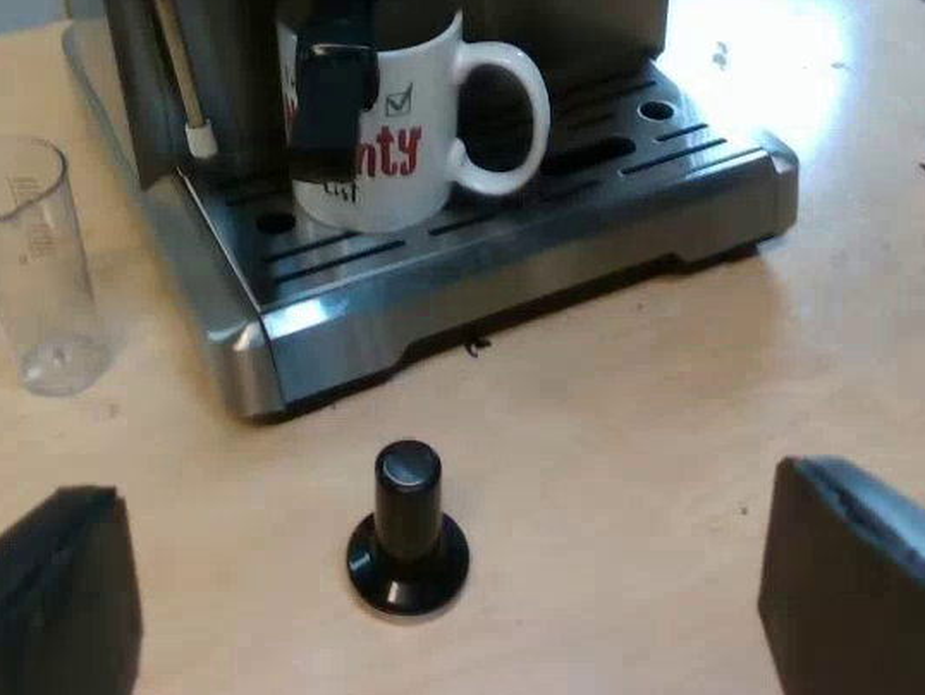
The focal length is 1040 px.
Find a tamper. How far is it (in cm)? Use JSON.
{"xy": [408, 539], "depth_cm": 39.1}
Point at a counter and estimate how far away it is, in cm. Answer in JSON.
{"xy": [678, 442], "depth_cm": 47.5}
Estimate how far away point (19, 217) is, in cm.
41.2
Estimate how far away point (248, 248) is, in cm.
47.9
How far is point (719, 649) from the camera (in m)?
0.40
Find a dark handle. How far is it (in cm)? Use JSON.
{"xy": [334, 59], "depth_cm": 33.4}
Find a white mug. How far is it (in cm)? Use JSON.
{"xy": [399, 135], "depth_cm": 45.2}
